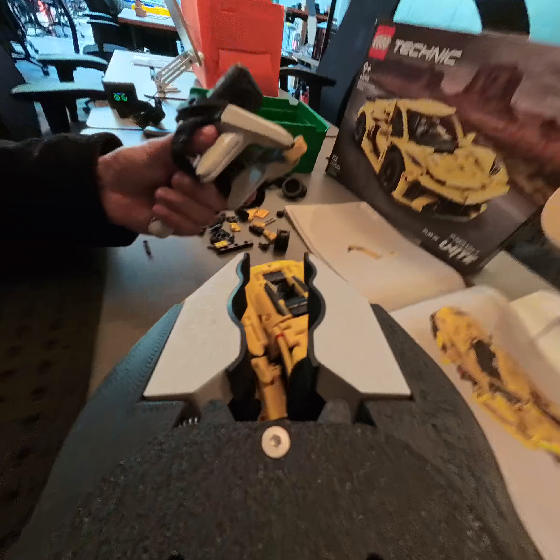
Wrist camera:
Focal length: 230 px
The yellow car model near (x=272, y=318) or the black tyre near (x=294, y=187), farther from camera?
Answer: The black tyre
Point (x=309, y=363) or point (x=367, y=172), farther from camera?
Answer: Point (x=367, y=172)
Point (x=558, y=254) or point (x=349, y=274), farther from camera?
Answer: Point (x=558, y=254)
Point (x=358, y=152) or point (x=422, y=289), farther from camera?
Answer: Point (x=358, y=152)
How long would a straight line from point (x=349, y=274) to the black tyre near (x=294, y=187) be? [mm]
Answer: 239 mm
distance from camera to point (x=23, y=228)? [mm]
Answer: 229 mm
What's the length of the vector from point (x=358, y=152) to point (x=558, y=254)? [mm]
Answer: 2419 mm
